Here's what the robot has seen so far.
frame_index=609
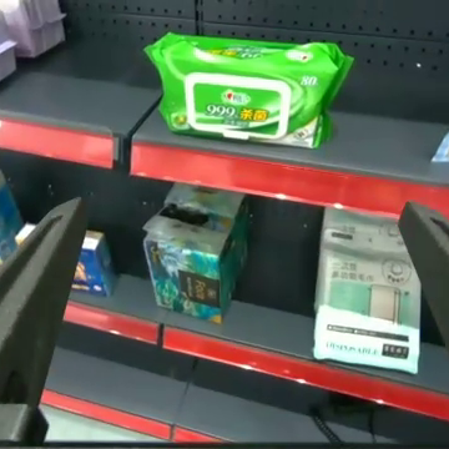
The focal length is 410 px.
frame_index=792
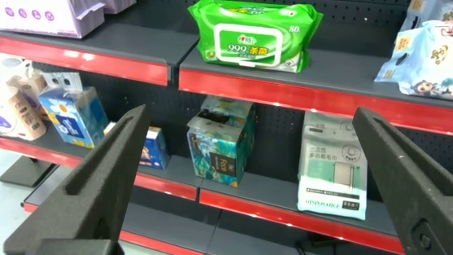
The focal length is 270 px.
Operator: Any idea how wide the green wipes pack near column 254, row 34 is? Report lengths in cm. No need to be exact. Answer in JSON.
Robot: {"answer_cm": 11}
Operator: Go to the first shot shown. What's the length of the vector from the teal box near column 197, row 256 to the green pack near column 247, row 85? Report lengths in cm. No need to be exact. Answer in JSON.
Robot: {"answer_cm": 29}
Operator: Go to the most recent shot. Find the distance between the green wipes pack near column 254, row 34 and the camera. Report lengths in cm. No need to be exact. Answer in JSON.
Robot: {"answer_cm": 43}
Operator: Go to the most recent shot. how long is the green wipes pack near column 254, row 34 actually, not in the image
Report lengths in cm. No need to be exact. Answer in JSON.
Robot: {"answer_cm": 19}
